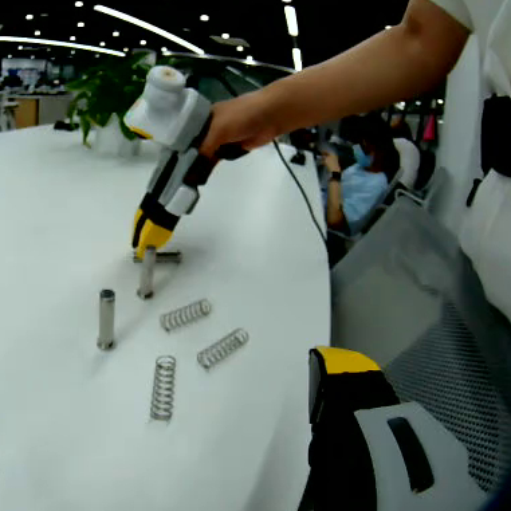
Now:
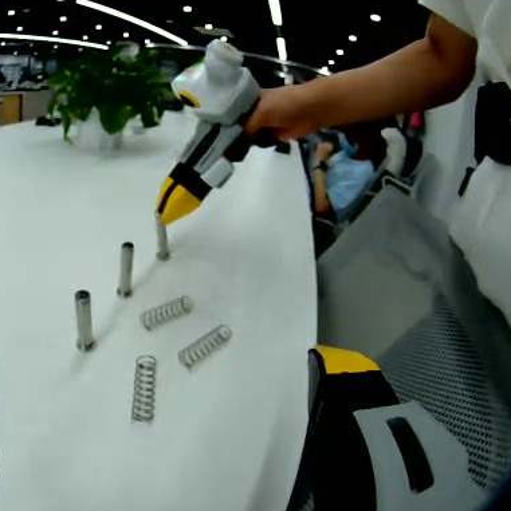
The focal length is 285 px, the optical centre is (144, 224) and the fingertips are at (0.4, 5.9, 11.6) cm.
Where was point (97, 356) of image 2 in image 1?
[116, 355]
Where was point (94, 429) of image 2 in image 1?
[111, 428]
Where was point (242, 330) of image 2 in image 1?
[256, 334]
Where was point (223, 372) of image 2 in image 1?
[238, 374]
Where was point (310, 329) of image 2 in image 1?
[324, 335]
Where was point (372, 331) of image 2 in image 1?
[383, 338]
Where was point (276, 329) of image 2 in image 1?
[289, 334]
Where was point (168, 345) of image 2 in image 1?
[187, 347]
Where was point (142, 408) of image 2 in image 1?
[160, 407]
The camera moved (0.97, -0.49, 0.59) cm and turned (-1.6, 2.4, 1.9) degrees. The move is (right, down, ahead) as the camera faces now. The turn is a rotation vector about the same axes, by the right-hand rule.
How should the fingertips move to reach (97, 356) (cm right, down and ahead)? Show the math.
In image 1: (116, 355)
Lens distortion: too large to triangulate
Depth ~ 21.8 cm
Right of the camera ~ -3.9 cm
Down from the camera ~ 11.0 cm
From the fingertips = (right, down, depth) - fingertips = (-3.9, 11.0, 21.8) - (0.4, 5.9, 11.6) = (-4.3, 5.1, 10.2) cm
If I closed now, would that point be between the fingertips? no
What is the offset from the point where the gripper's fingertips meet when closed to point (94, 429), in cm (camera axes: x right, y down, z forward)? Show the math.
In image 1: (111, 428)
Lens distortion: too large to triangulate
Depth ~ 15.9 cm
Right of the camera ~ -3.5 cm
Down from the camera ~ 14.3 cm
From the fingertips = (right, down, depth) - fingertips = (-3.5, 14.3, 15.9) - (0.4, 5.9, 11.6) = (-3.9, 8.4, 4.3) cm
If I closed now, would that point be between the fingertips? no
